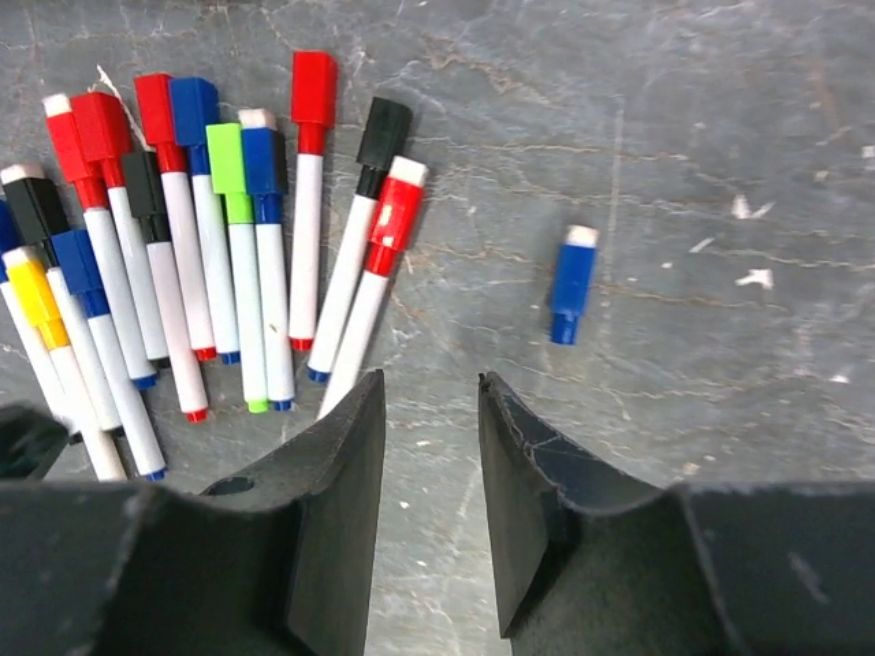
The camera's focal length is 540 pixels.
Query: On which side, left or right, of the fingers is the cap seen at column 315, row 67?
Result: left
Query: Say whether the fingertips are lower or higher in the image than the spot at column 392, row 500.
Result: higher
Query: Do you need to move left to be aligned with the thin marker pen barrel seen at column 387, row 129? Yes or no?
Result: yes
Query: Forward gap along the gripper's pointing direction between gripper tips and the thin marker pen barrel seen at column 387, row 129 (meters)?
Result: 0.086 m
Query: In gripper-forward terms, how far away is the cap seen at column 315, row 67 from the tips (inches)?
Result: 4.0 in
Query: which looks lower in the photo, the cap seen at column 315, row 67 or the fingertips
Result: the fingertips
